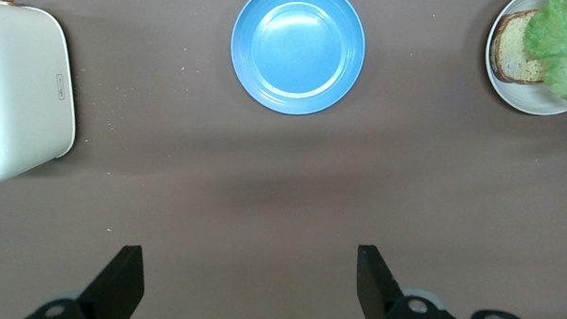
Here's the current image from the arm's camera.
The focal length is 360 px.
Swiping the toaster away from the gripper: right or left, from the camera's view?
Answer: left
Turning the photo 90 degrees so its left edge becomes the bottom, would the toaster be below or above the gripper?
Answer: below
